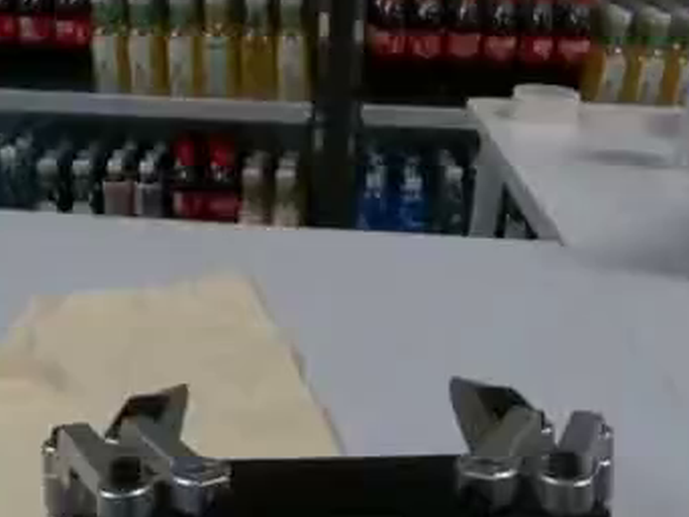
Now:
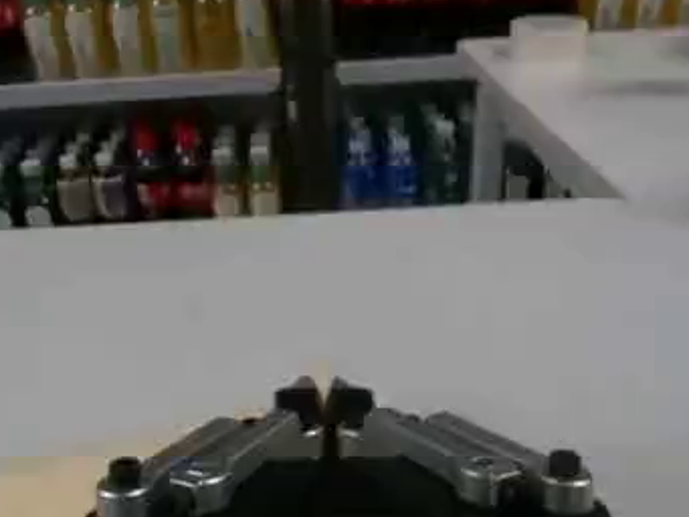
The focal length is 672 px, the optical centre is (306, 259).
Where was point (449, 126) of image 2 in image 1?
[458, 171]
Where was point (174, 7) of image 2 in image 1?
[224, 41]
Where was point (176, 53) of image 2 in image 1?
[222, 81]
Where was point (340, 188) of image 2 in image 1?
[355, 217]
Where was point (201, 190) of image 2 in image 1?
[229, 205]
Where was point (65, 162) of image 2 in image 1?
[112, 166]
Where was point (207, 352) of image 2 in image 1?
[224, 317]
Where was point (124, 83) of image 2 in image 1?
[173, 103]
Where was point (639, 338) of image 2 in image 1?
[539, 343]
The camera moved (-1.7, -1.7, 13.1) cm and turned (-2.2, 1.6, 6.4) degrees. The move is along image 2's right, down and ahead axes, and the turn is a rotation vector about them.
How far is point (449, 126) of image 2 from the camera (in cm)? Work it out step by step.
Same point in image 1: (458, 171)
Lens distortion: small
With the camera's turn undone = (458, 171) rotated by (2.2, -1.6, -6.4) degrees = (427, 130)
Parallax in x = 427 - 449 = -22 px
Pixels from centre = 427 - 306 = 121 px
Depth = (focal length · move right - pixels from centre · move ahead) / parallax = (672 · (-1.7) - 121 · 13.1) / (-22) = (-1142.4 - 1585.1) / (-22) = -2727.5 / (-22) = 124.0 cm
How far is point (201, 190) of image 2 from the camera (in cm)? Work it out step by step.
Same point in image 1: (229, 205)
Lens distortion: small
With the camera's turn undone = (229, 205) rotated by (2.2, -1.6, -6.4) degrees = (203, 189)
Parallax in x = 203 - 201 = 2 px, too small to triangulate
Depth ≈ 125.4 cm
